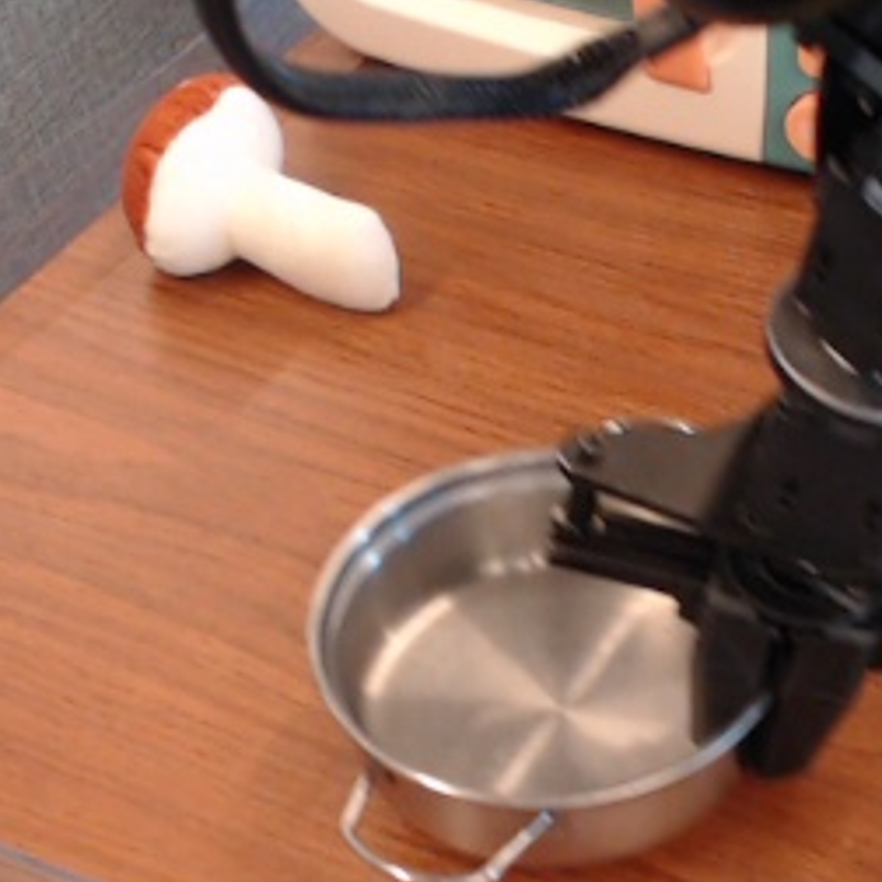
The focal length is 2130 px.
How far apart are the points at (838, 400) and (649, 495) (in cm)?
5.4
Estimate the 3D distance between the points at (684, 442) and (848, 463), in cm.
4.2
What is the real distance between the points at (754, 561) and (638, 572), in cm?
2.3
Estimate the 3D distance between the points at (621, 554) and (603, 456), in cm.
2.4
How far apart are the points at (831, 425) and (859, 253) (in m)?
0.035
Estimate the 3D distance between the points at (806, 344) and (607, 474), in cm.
5.4
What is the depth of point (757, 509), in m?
0.392
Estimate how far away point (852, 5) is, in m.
0.273
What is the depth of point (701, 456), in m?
0.407
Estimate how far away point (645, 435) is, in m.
0.407
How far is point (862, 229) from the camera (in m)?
0.347
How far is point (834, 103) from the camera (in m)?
0.347
